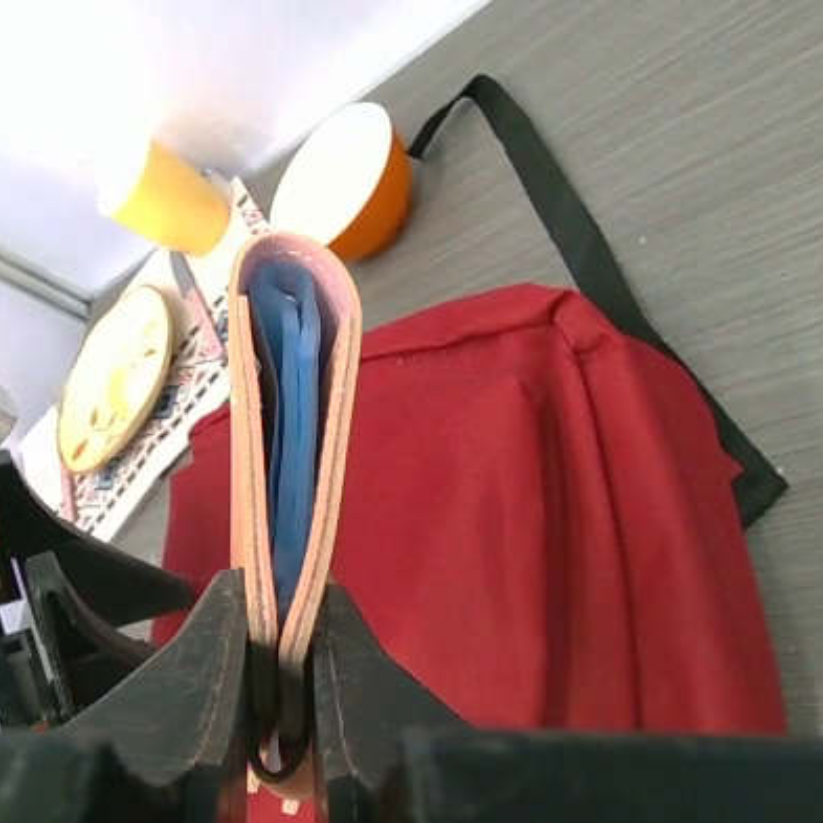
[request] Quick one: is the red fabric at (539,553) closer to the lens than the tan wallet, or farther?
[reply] farther
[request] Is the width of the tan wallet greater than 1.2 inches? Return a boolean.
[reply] false
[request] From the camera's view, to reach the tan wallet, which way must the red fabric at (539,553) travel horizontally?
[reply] left
